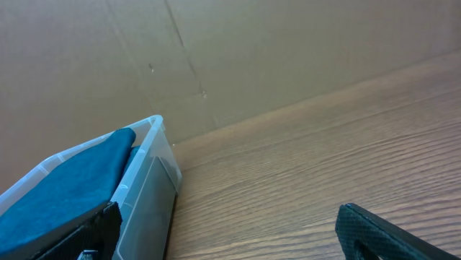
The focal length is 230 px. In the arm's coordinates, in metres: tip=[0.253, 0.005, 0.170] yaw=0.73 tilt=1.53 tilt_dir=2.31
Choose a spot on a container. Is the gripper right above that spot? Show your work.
Container: pixel (148, 188)
Spot straight below the gripper: below the picture
Offset right in the picture ≈ -0.158 m
Offset up in the picture ≈ 0.184 m
Picture right, in the arm's axes = (cos(yaw), sin(yaw)) = (cos(0.73), sin(0.73)) = (0.745, 0.667)
Picture up, in the arm's axes = (-sin(yaw), cos(yaw)) = (-0.667, 0.745)
Move = offset right × picture right + offset up × picture up = -0.158 × (0.745, 0.667) + 0.184 × (-0.667, 0.745) = (-0.240, 0.032) m
Target = tip + move = (0.253, 0.005) + (-0.240, 0.032) = (0.013, 0.037) m
Length of the move = √((-0.240)² + 0.032²) = 0.242 m
Lined up (within 0.02 m)? 0.242 ≥ 0.02, so no
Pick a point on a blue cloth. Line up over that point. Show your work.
Blue cloth: pixel (77, 187)
Spot straight below the gripper: below the picture
Offset right in the picture ≈ -0.272 m
Offset up in the picture ≈ 0.203 m
Picture right, in the arm's axes = (cos(yaw), sin(yaw)) = (cos(0.73), sin(0.73)) = (0.745, 0.667)
Picture up, in the arm's axes = (-sin(yaw), cos(yaw)) = (-0.667, 0.745)
Move = offset right × picture right + offset up × picture up = -0.272 × (0.745, 0.667) + 0.203 × (-0.667, 0.745) = (-0.338, -0.030) m
Target = tip + move = (0.253, 0.005) + (-0.338, -0.030) = (-0.085, -0.025) m
Length of the move = √((-0.338)² + (-0.030)²) = 0.339 m
Lined up to begin with (within 0.02 m)? 0.339 ≥ 0.02, so no
